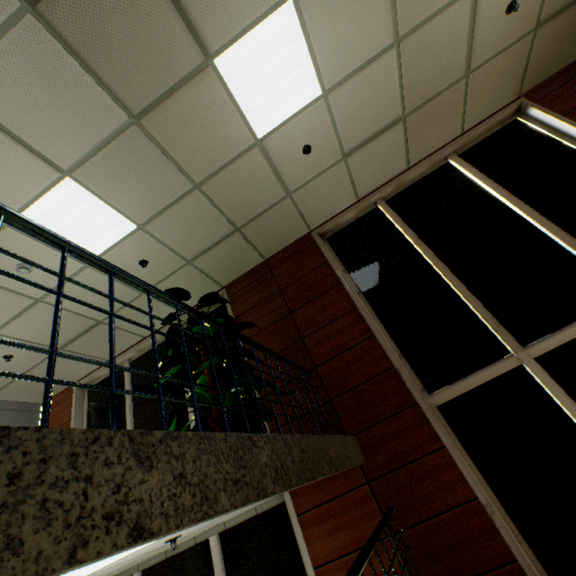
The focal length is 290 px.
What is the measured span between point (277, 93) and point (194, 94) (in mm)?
949

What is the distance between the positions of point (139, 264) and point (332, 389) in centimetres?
348

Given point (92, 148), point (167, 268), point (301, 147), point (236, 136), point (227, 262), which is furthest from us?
point (227, 262)

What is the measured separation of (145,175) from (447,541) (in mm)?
5223

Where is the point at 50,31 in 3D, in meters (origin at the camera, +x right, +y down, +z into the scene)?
(-1.99, -2.15, 2.42)

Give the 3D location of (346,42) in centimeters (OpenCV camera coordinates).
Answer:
(67, -277, 325)

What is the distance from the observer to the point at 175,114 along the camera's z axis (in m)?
3.18

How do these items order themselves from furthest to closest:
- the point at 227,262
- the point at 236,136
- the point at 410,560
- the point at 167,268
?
the point at 227,262
the point at 167,268
the point at 236,136
the point at 410,560

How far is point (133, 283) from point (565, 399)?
429 centimetres

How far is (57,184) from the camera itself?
328cm

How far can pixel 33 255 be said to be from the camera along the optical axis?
12.5ft

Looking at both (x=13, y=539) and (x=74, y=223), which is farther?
(x=74, y=223)

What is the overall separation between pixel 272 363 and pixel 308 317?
920 millimetres

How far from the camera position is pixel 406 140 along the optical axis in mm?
4598

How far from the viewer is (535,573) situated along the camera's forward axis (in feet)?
8.45

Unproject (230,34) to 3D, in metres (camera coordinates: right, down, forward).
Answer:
(-0.56, -2.49, 2.84)

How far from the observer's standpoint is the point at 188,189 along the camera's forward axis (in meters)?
3.88

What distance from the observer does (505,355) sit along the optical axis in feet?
11.5

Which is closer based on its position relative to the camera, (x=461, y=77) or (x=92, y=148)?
(x=92, y=148)

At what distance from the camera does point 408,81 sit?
3.85 meters

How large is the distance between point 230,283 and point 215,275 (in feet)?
1.31

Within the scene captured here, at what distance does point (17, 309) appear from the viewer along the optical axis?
433cm
